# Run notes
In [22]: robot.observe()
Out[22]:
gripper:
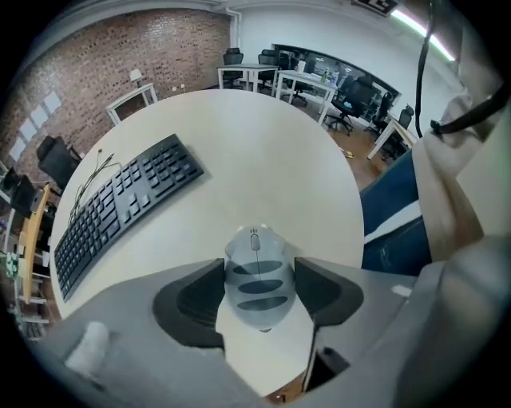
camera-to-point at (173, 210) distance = 15.6 cm
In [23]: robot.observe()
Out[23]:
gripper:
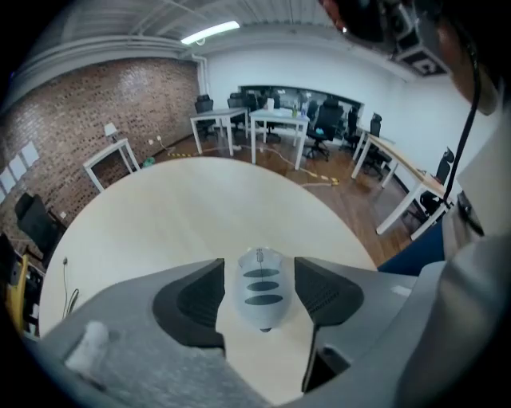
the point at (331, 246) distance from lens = 19.0 cm
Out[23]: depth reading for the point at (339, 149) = 267.5 cm
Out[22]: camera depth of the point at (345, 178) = 21.8 cm
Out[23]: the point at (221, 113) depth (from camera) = 179.2 cm
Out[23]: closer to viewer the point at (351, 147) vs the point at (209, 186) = the point at (209, 186)
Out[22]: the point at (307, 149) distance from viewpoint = 24.3 cm
